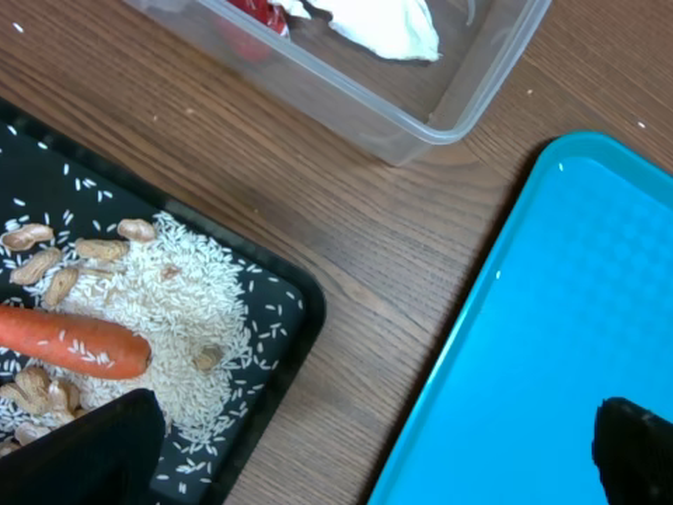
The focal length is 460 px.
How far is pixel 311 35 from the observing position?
31.8 centimetres

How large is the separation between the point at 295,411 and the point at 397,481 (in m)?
0.08

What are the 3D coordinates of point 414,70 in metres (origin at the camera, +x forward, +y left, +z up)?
(0.324, -0.056, 0.131)

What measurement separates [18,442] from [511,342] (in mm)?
313

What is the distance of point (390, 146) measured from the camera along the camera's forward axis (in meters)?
0.28

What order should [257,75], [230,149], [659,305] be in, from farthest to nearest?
[659,305] → [230,149] → [257,75]

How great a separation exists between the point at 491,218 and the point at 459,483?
18.7cm

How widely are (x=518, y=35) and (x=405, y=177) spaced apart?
11.8cm

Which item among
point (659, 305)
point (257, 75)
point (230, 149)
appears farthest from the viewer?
point (659, 305)

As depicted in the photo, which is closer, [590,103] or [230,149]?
[230,149]

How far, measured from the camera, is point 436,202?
320 millimetres

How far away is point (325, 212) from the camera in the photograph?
1.021 feet

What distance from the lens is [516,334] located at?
12.46 inches

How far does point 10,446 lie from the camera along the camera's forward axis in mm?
278

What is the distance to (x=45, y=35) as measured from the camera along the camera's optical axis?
0.991ft

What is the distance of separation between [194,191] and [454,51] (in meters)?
0.21

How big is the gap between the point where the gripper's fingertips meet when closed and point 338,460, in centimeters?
22.9

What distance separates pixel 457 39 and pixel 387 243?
0.530 ft

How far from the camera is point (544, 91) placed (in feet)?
1.10

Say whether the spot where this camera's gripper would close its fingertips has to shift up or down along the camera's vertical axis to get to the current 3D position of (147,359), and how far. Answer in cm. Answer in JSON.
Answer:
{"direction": "down", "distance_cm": 2.9}

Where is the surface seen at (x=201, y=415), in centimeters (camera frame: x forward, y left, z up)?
(28.6, 8.2, -10.0)

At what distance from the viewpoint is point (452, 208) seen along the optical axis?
32.0cm

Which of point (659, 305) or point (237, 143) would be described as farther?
point (659, 305)

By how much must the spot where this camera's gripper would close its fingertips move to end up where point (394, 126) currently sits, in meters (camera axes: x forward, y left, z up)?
(0.137, -0.022, 0.098)

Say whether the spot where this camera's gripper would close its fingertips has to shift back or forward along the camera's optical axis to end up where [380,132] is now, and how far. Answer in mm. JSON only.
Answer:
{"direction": "forward", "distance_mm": 167}

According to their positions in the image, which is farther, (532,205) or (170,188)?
(532,205)

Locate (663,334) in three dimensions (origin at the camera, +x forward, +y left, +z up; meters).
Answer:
(0.328, -0.254, -0.064)
